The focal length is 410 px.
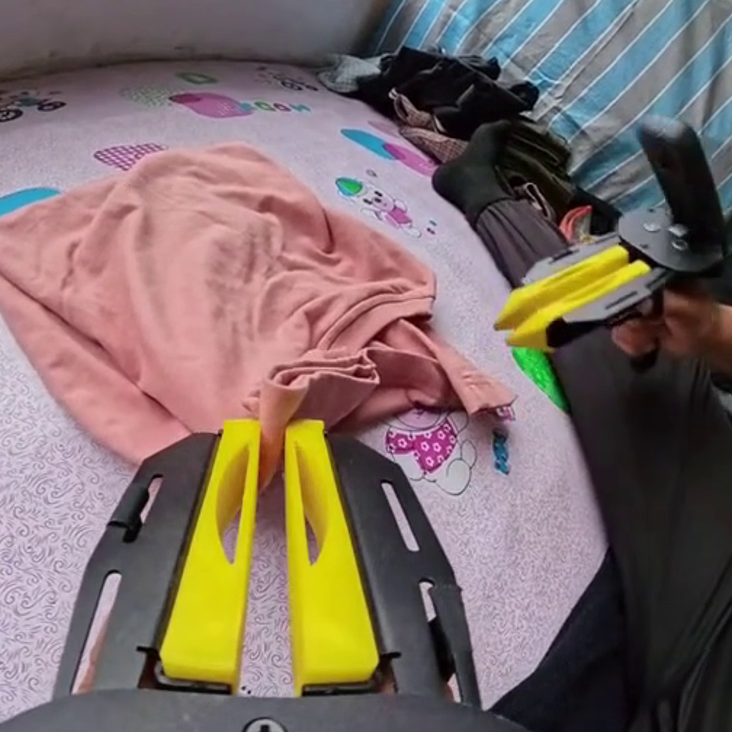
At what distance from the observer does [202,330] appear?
30.3cm

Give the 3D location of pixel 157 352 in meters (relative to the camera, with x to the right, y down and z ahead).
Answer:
(-0.152, -0.014, 0.276)

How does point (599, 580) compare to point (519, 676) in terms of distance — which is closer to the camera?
point (519, 676)

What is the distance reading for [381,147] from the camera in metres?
0.933

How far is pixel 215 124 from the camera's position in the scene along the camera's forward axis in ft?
2.171

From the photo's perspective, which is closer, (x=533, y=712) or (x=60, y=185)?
(x=533, y=712)

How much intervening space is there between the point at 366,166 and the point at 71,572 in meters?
0.831

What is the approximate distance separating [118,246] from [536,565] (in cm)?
51.2

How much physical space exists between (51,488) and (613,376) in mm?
642

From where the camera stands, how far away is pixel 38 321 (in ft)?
0.879

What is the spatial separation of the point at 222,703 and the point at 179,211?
1.424 feet

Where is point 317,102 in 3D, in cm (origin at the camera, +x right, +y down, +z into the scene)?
(-8.8, -71.4, 100.5)

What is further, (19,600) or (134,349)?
(134,349)

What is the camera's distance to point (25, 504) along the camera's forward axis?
0.191 m

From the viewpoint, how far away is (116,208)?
34.5 cm

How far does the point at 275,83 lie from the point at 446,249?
75.3 centimetres

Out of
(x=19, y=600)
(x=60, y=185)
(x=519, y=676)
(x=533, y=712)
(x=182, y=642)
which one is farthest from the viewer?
(x=60, y=185)

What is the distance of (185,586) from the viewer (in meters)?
0.064

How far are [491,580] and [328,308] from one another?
294 millimetres

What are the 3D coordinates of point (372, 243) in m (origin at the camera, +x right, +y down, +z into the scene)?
(0.012, -0.146, 0.490)

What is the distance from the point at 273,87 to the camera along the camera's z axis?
0.965 m

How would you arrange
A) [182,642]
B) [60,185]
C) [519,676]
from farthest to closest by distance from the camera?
[60,185], [519,676], [182,642]

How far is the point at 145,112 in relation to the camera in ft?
1.987
